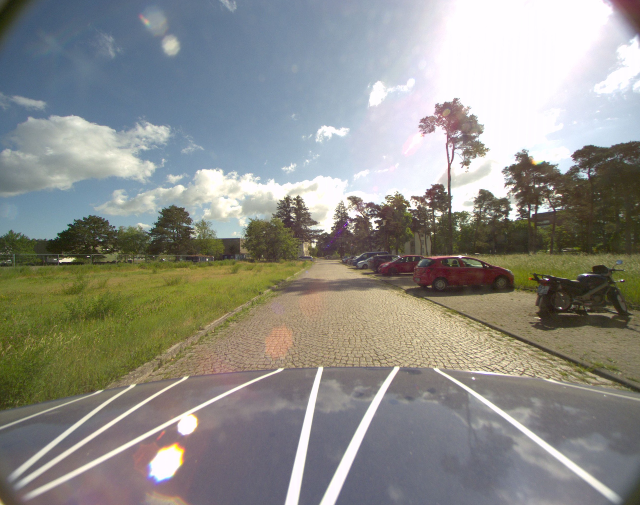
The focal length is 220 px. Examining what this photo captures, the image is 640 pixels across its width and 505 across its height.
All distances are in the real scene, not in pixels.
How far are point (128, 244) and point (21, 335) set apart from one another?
3628 inches

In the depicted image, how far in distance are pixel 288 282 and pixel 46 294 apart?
10993 mm

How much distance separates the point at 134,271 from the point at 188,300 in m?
23.9

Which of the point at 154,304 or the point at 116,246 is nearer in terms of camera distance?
the point at 154,304

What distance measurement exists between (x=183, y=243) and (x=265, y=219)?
36.8m

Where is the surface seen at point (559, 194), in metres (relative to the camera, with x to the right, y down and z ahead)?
(54.78, -13.81, 51.57)

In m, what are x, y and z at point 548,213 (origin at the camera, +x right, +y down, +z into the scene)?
(52.82, -9.73, 52.32)

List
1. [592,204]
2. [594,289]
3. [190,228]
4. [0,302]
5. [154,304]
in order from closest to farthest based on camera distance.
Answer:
1. [594,289]
2. [154,304]
3. [0,302]
4. [592,204]
5. [190,228]

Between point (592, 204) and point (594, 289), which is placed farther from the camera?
point (592, 204)

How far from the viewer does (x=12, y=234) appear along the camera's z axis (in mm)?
76980

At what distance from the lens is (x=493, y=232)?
6319 centimetres

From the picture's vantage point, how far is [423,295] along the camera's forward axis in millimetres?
9782

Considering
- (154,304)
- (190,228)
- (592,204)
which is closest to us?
(154,304)

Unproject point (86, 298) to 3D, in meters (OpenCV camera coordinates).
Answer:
(-8.74, 1.62, 8.38)

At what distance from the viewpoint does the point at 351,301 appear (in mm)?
8219

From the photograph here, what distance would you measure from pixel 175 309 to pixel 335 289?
7.08 meters

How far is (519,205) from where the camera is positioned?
47.3 metres

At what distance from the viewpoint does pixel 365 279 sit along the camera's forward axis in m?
16.2

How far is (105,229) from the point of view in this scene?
77.2 m

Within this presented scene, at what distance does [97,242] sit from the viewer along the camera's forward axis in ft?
239

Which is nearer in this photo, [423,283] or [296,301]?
[296,301]

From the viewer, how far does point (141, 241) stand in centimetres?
7413

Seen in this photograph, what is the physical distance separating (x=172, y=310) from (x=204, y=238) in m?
76.6
